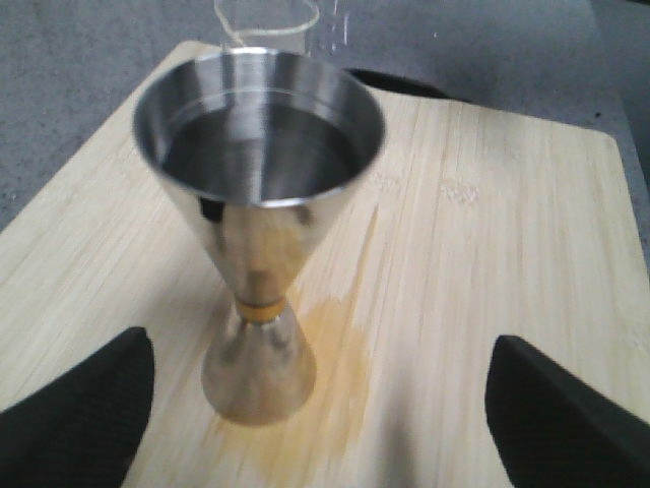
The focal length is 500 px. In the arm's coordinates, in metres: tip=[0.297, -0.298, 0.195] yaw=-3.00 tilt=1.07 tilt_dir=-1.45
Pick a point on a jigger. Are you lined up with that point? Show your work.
Jigger: at (259, 255)
Going straight down, the gripper lands at: (310, 454)
Offset right in the picture ≈ -0.015 m
Offset up in the picture ≈ 0.010 m
Picture right, in the arm's axes = (cos(yaw), sin(yaw)) = (cos(-3.00), sin(-3.00)) = (-0.990, -0.141)
Picture up, in the arm's axes = (-sin(yaw), cos(yaw)) = (0.141, -0.990)
Move = offset right * picture right + offset up * picture up = -0.015 * (-0.990, -0.141) + 0.010 * (0.141, -0.990) = (0.016, -0.008) m
Target = tip + move = (0.297, -0.298) + (0.016, -0.008) = (0.313, -0.306) m
Length of the move = sqrt(0.016^2 + (-0.008)^2) = 0.018 m
Lined up (within 0.02 m)? 0.018 < 0.02, so yes
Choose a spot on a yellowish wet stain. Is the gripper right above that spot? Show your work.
Yellowish wet stain: at (335, 347)
Going straight down, the gripper lands at: (310, 454)
Offset right in the picture ≈ 0.009 m
Offset up in the picture ≈ 0.039 m
Picture right, in the arm's axes = (cos(yaw), sin(yaw)) = (cos(-3.00), sin(-3.00)) = (-0.990, -0.141)
Picture up, in the arm's axes = (-sin(yaw), cos(yaw)) = (0.141, -0.990)
Move = offset right * picture right + offset up * picture up = 0.009 * (-0.990, -0.141) + 0.039 * (0.141, -0.990) = (-0.003, -0.040) m
Target = tip + move = (0.297, -0.298) + (-0.003, -0.040) = (0.294, -0.338) m
Length of the move = sqrt((-0.003)^2 + (-0.040)^2) = 0.040 m
Lined up (within 0.02 m)? 0.040 >= 0.02, so no
